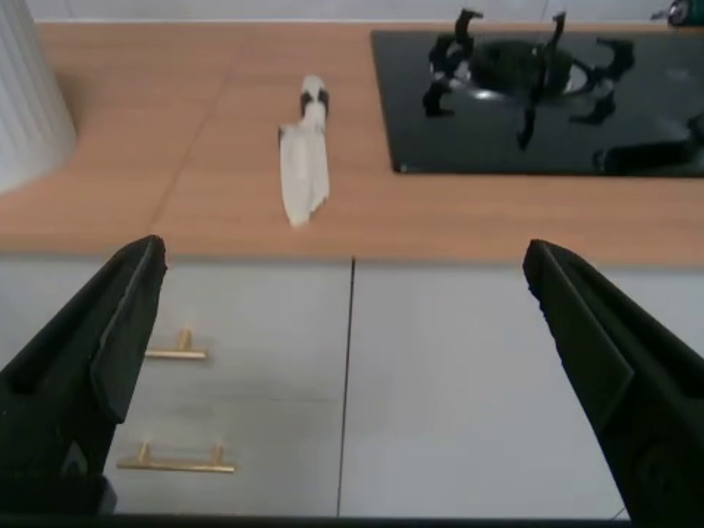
farther target (the point at 448,248, the cabinet doors located at 464,383)	cabinet doors located at 464,383
closest between the point at 468,115 and the point at 522,442	point at 468,115
the point at 468,115 to the cabinet doors located at 464,383 dist (millimeters)	281
the point at 37,72 depth (millimeters)	381
